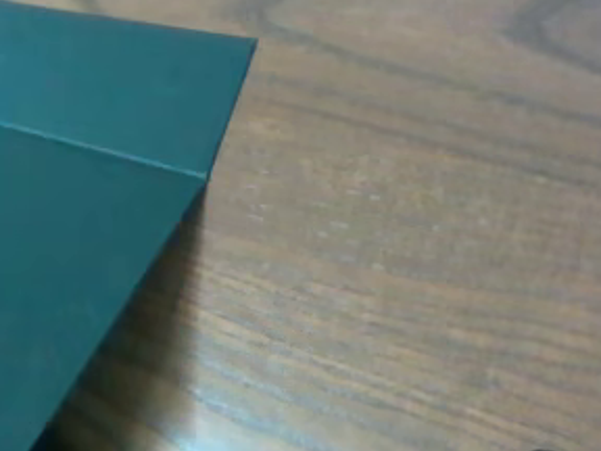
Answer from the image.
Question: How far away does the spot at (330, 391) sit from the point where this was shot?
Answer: 12.0 inches

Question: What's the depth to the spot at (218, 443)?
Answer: 12.3 inches

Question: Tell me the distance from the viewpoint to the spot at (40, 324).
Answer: 11.6 inches

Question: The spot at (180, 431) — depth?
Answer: 12.4 inches

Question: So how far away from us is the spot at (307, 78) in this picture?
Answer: 13.7 inches

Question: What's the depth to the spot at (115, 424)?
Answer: 12.8 inches

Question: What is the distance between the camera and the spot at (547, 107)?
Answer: 12.5 inches

